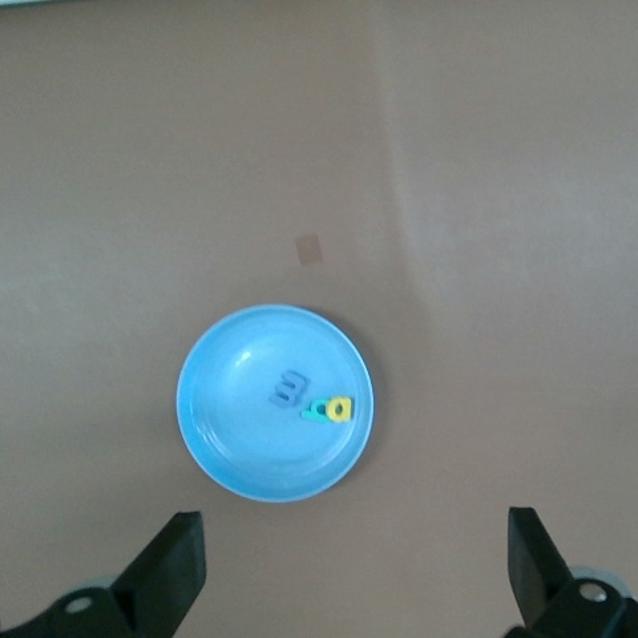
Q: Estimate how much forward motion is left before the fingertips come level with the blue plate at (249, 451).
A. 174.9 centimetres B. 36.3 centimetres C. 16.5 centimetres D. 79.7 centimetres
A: B
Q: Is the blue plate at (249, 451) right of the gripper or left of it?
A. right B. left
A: B
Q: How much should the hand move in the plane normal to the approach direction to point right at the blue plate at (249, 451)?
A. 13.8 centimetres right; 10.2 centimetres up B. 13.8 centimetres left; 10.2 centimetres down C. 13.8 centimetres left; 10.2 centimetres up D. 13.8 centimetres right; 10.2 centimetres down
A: B
